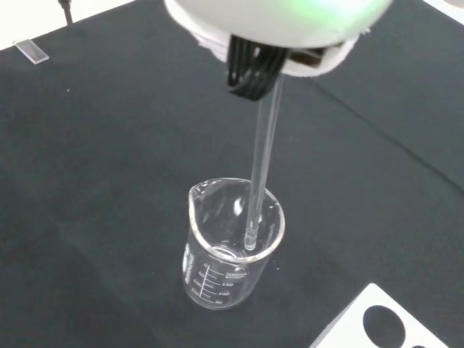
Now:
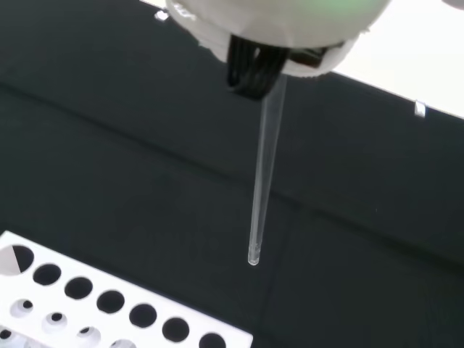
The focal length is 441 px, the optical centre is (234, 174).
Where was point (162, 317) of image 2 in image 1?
out of view
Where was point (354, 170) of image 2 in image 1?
out of view
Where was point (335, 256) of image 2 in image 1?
out of view
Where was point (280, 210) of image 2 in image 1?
out of view
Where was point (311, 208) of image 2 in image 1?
out of view
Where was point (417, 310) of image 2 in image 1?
out of view
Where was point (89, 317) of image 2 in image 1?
out of view
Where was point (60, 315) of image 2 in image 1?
out of view
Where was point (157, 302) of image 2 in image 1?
out of view
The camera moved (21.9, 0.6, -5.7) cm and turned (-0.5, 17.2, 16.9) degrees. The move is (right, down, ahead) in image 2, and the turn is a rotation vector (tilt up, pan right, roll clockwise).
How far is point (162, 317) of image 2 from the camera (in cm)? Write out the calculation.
Match in image 1: out of view, so can't triangulate
Estimated depth ≈ 36.9 cm
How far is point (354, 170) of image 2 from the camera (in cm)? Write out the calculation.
Match in image 1: out of view, so can't triangulate
Estimated depth ≈ 67.2 cm
